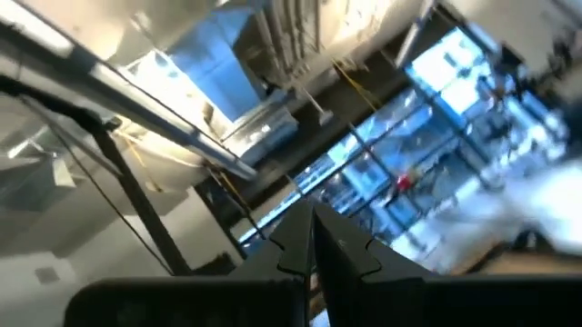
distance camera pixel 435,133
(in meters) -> about 4.242 m
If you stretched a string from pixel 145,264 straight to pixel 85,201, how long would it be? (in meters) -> about 0.960 m
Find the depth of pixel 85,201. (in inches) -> about 125.2 in
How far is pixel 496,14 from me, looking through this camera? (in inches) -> about 136.4 in
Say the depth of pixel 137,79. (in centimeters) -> about 194.9 cm
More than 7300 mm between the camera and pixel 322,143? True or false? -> false
